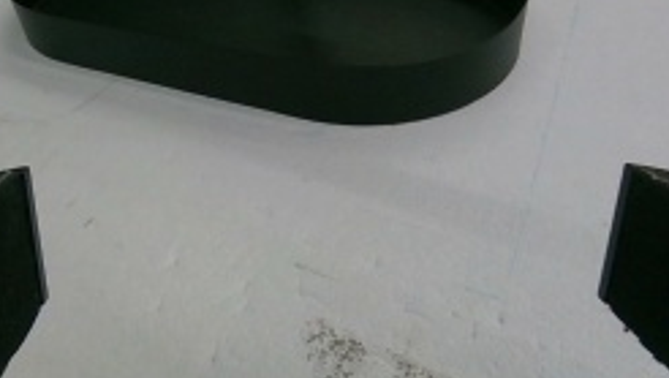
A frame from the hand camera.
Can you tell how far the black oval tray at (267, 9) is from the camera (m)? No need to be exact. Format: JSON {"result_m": 0.34}
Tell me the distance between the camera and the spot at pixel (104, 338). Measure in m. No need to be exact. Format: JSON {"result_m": 0.18}
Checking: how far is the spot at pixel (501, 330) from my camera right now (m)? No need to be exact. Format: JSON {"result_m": 0.18}
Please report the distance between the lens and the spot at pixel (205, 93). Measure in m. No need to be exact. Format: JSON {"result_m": 0.27}
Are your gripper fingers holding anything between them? No, there is nothing held between them.
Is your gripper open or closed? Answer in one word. Open
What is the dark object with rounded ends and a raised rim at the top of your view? A black tray
